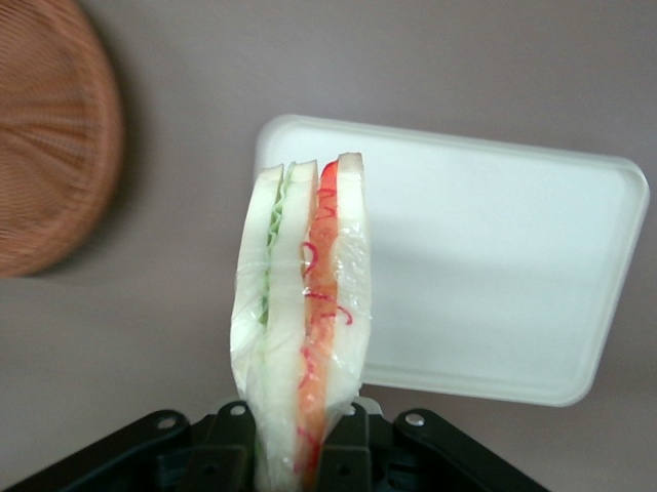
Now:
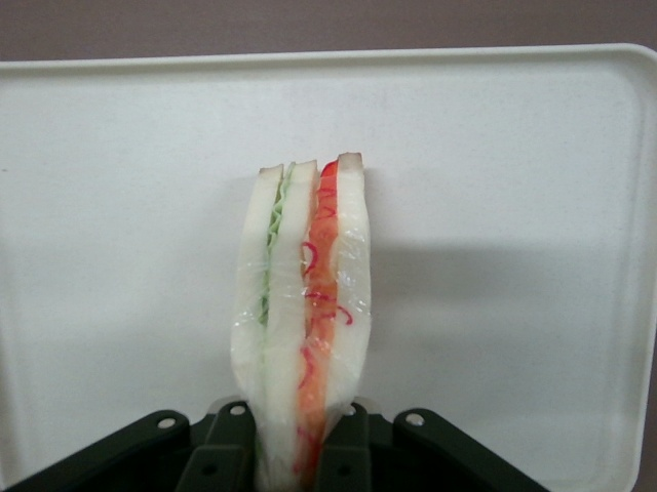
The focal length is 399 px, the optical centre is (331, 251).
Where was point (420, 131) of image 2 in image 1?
[512, 185]
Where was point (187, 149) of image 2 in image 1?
[386, 174]
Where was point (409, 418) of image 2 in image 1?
on the gripper
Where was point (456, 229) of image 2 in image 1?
[520, 239]
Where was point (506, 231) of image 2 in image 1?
[546, 244]
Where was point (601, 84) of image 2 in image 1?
[609, 175]
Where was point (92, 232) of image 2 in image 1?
hidden
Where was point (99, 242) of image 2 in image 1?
hidden
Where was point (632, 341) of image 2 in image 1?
[601, 313]
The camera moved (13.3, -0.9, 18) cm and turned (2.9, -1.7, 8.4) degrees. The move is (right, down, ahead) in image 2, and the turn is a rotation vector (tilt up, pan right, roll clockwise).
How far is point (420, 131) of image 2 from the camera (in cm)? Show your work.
Match in image 1: (512, 185)
Lens distortion: small
Corrected for the turn = (512, 185) rotated by (-2.9, 1.7, -8.4) degrees = (515, 178)
Disparity in x = 515 - 420 = 95 px
Pixels from centre = 515 - 331 = 184 px
Depth = (focal length * move right - pixels from centre * move ahead) / disparity = (399 * 13.3 - 184 * 18) / 95 = (5306.7 - 3312) / 95 = 1994.7 / 95 = 21.0 cm
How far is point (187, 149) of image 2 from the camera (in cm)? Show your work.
Match in image 1: (386, 174)
Lens distortion: small
Corrected for the turn = (386, 174) rotated by (-2.9, 1.7, -8.4) degrees = (387, 186)
Disparity in x = 387 - 187 = 200 px
Pixels from centre = 387 - 331 = 56 px
Depth = (focal length * move right - pixels from centre * move ahead) / disparity = (399 * 13.3 - 56 * 18) / 200 = (5306.7 - 1008) / 200 = 4298.7 / 200 = 21.5 cm
